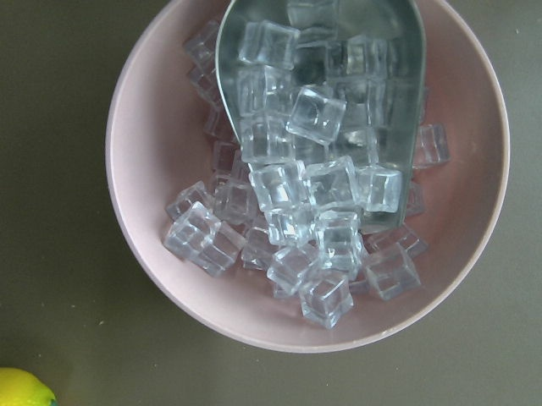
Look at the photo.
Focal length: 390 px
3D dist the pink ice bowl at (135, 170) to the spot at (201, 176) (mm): 63
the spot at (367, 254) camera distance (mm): 227
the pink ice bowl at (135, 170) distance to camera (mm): 212
